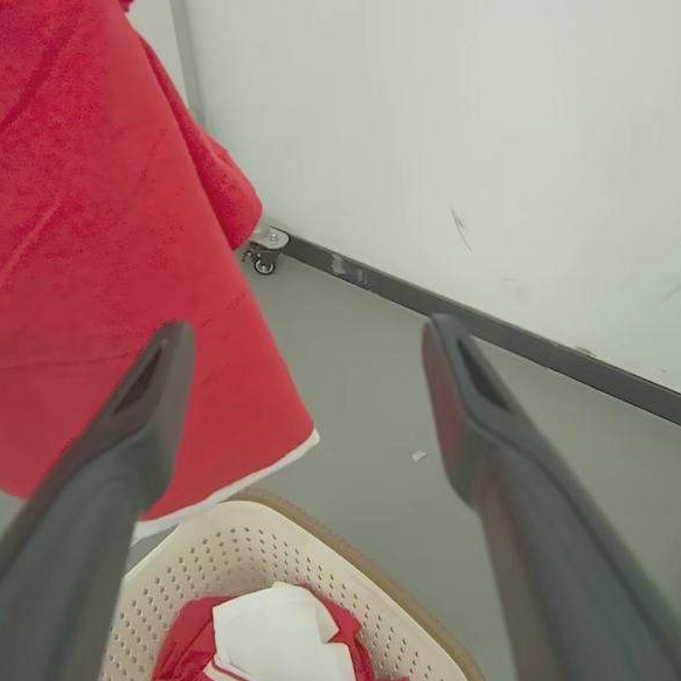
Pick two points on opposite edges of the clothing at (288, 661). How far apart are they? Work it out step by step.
Real span ≈ 18.9 cm
Endpoints: (157, 661), (369, 661)
Span in the image = 369 - 157 = 212 px
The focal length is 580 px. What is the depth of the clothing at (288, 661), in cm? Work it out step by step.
Depth = focal length * real span / span in the image = 580 * 18.9 / 212 = 51.7 cm
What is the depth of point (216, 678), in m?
0.493
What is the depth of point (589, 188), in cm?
63.8
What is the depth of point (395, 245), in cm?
88.8
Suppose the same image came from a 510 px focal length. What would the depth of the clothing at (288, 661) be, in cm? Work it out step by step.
Depth = focal length * real span / span in the image = 510 * 18.9 / 212 = 45.5 cm
